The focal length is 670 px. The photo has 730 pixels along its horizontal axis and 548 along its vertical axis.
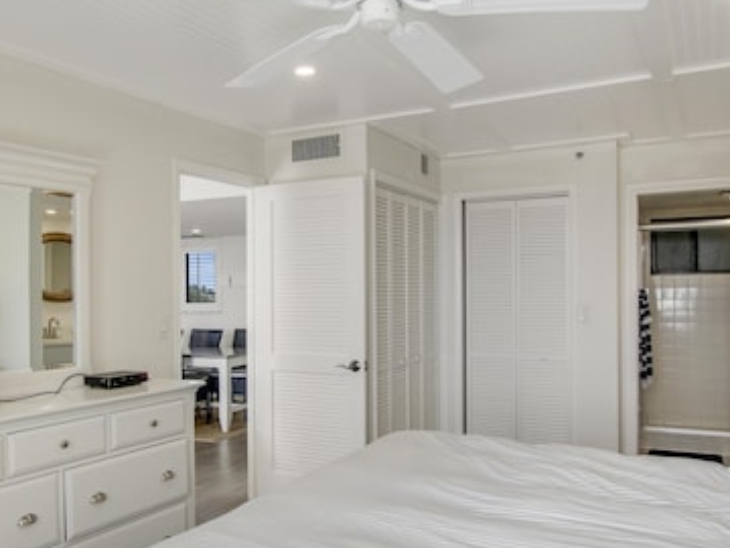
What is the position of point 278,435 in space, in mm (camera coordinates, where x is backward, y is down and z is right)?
(-4354, 1063, -574)

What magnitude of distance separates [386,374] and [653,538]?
2.75 meters

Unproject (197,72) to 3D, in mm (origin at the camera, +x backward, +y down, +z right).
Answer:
(-3219, -963, -809)

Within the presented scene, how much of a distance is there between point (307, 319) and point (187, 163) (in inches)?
48.0

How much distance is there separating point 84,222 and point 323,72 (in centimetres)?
138

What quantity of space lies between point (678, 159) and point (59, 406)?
14.6 feet

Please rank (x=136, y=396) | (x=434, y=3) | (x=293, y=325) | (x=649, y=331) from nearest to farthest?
(x=434, y=3) < (x=136, y=396) < (x=293, y=325) < (x=649, y=331)

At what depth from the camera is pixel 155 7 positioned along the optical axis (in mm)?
2502

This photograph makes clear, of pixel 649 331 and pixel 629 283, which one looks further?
pixel 649 331

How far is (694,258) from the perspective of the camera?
6.58 m

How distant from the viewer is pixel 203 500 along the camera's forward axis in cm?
440

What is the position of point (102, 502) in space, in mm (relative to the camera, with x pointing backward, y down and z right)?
(-2678, 955, -1100)

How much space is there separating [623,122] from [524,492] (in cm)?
310

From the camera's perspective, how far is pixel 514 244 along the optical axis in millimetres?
5408

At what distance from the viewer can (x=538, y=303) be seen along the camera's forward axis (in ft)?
17.4

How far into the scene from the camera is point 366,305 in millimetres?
4180

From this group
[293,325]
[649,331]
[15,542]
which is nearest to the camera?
[15,542]

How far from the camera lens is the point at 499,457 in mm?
2598

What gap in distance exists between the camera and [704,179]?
4996mm

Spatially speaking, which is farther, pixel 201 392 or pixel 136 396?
pixel 201 392

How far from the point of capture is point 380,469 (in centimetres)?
236

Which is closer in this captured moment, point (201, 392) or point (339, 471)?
point (339, 471)

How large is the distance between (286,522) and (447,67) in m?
1.59
